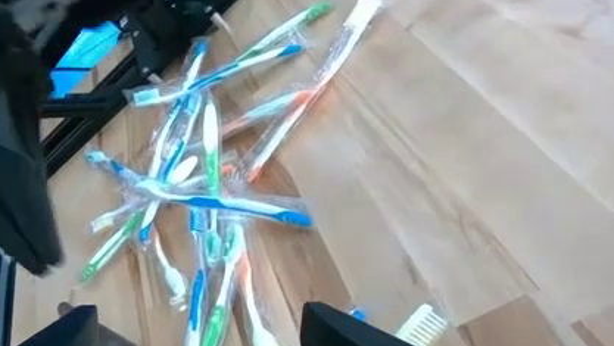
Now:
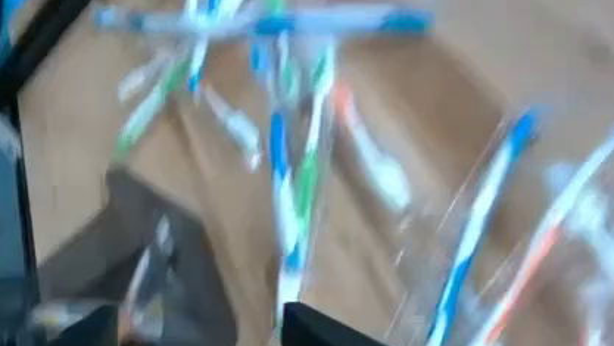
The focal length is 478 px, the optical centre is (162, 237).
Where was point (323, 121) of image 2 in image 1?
[230, 284]
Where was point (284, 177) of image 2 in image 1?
[196, 327]
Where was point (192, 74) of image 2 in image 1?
[145, 226]
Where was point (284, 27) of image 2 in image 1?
[213, 206]
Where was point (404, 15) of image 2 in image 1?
[293, 216]
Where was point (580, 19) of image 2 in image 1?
[399, 244]
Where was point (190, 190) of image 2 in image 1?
[134, 321]
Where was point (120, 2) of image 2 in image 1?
[109, 147]
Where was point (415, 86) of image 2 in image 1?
[296, 269]
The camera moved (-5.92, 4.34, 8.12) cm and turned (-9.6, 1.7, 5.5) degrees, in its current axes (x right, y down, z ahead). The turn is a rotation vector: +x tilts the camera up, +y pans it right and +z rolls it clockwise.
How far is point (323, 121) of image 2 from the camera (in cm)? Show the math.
In image 1: (230, 284)
Lens distortion: small
With the camera's turn undone = (230, 284) rotated by (9.6, -1.7, -5.5) degrees = (216, 198)
Disparity in x = 216 - 323 = -107 px
Pixels from centre = 216 - 162 = 54 px
Depth = (focal length * move right - pixels from centre * move ahead) / disparity = (478 * (-5.92) - 54 * 8.12) / (-107) = (-2829.76 - 438.48) / (-107) = -3268.24 / (-107) = 30.5 cm
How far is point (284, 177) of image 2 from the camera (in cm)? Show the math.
In image 1: (196, 327)
Lens distortion: small
With the camera's turn undone = (196, 327) rotated by (9.6, -1.7, -5.5) degrees = (186, 243)
Disparity in x = 186 - 284 = -98 px
Pixels from centre = 186 - 162 = 24 px
Depth = (focal length * move right - pixels from centre * move ahead) / disparity = (478 * (-5.92) - 24 * 8.12) / (-98) = (-2829.76 - 194.88) / (-98) = -3024.64 / (-98) = 30.9 cm
